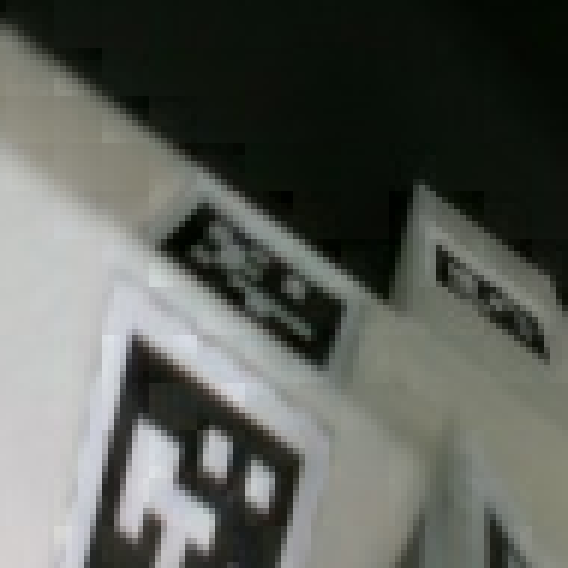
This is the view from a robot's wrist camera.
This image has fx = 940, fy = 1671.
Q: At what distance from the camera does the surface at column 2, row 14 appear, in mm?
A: It's roughly 206 mm from the lens.
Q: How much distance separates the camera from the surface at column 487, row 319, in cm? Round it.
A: The depth is 15 cm.
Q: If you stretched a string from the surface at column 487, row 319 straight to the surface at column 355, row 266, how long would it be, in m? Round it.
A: About 0.05 m.
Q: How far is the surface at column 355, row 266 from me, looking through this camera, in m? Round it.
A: I'd say 0.20 m.
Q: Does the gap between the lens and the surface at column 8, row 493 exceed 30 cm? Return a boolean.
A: false
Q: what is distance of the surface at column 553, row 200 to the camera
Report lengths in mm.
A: The depth is 190 mm.
